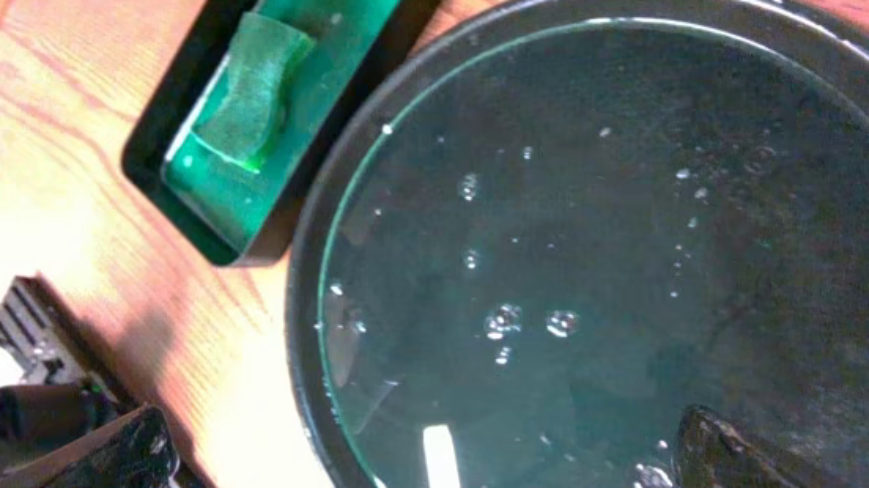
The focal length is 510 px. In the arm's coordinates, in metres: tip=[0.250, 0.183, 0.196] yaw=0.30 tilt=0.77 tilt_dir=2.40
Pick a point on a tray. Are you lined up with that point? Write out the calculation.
Tray: pixel (622, 219)
Where the gripper would land if lowered straight down: (581, 403)
Error right in the image ≈ 0.028 m
Error up in the image ≈ 0.098 m
Image right, in the arm's axes = (cos(yaw), sin(yaw)) = (cos(0.30), sin(0.30)) = (0.955, 0.296)
Image up, in the arm's axes = (-sin(yaw), cos(yaw)) = (-0.296, 0.955)
Move = error right · image right + error up · image up = 0.028 · (0.955, 0.296) + 0.098 · (-0.296, 0.955) = (-0.002, 0.102) m
Target = tip + move = (0.250, 0.183) + (-0.002, 0.102) = (0.248, 0.285) m
Length of the move = √((-0.002)² + 0.102²) = 0.102 m
Lined up (within 0.02 m)? 0.102 ≥ 0.02, so no
